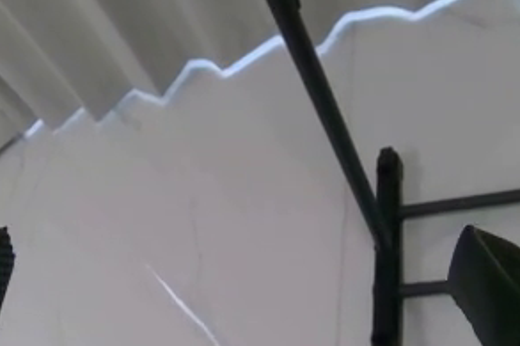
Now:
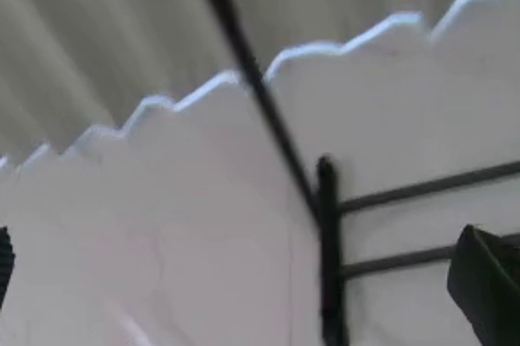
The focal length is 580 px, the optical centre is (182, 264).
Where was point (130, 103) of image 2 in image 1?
[174, 67]
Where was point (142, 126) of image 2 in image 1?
[187, 93]
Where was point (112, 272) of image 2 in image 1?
[148, 261]
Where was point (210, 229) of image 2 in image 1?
[254, 222]
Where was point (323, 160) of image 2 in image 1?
[386, 153]
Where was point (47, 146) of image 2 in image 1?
[84, 110]
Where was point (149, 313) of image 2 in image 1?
[185, 312]
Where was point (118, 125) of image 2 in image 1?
[160, 90]
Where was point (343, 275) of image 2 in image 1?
[401, 295]
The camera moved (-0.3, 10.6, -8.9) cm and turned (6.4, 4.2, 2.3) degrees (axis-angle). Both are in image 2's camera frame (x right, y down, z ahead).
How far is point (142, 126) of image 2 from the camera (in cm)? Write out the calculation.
In image 1: (187, 93)
Lens distortion: small
Corrected for the turn = (187, 93) rotated by (-6.4, -4.2, -2.3) degrees = (139, 162)
Disparity in y = 162 - 126 = 36 px
Pixels from centre = 162 - 264 = -102 px
Depth = (focal length · move down - pixels from centre · move ahead) / disparity = (580 · 10.6 - (-102) · (-8.9)) / 36 = (6148 - 907.8) / 36 = 5240.2 / 36 = 145.6 cm
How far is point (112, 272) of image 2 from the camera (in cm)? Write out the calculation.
In image 1: (148, 261)
Lens distortion: small
Corrected for the turn = (148, 261) rotated by (-6.4, -4.2, -2.3) degrees = (106, 328)
Disparity in y = 328 - 272 = 56 px
Pixels from centre = 328 - 264 = 64 px
Depth = (focal length · move down - pixels from centre · move ahead) / disparity = (580 · 10.6 - 64 · (-8.9)) / 56 = (6148 - (-569.6)) / 56 = 6717.6 / 56 = 120.0 cm
